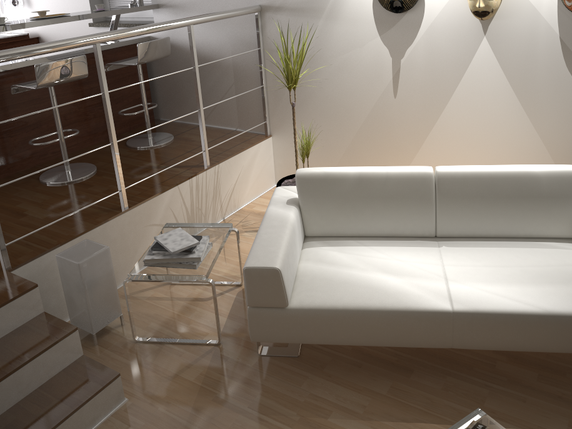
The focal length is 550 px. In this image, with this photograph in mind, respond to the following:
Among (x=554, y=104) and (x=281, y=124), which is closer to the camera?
(x=554, y=104)

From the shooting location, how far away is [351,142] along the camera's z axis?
408 centimetres

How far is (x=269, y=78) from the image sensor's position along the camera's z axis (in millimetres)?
4251

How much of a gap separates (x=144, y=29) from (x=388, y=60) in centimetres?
163

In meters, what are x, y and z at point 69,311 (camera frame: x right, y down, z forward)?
(-1.13, 0.50, 2.98)

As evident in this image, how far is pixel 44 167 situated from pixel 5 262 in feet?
5.04

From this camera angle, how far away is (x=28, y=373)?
2429 mm

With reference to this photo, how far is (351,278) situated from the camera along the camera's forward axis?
2.60 meters

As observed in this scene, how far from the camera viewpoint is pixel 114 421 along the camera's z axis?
249 cm

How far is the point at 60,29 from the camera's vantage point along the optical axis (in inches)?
213

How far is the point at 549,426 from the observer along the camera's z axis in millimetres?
2294

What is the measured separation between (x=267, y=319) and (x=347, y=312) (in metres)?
0.35

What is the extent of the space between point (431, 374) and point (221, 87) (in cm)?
292

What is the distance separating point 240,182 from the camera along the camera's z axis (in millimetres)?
4244

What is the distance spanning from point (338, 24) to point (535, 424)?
8.74 feet

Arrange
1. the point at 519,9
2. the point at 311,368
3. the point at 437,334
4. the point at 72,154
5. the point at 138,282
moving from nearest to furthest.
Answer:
the point at 437,334
the point at 311,368
the point at 519,9
the point at 138,282
the point at 72,154

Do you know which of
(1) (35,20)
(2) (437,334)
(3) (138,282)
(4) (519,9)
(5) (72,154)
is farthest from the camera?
(5) (72,154)

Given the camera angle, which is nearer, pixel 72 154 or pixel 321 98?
pixel 321 98

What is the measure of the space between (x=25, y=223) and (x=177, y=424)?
5.15ft

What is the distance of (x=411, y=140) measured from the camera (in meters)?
3.80

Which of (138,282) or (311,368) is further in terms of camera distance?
(138,282)

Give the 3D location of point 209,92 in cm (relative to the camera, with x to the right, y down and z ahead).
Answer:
(-67, -105, 466)

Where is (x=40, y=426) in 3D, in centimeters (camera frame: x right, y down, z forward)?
(-96, 82, 229)
